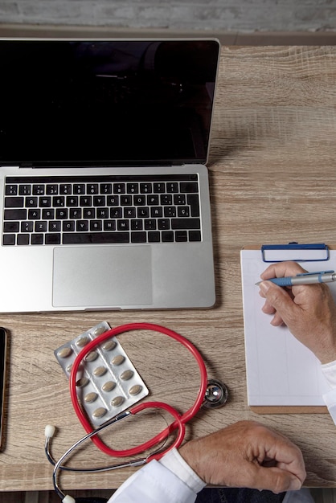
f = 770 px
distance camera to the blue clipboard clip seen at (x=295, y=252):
1.068 m
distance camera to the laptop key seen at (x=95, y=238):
1.062 m
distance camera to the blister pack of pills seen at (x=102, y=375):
1.008 m
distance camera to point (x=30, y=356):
1.019 m
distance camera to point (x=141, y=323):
1.025 m
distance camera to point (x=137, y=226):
1.068 m
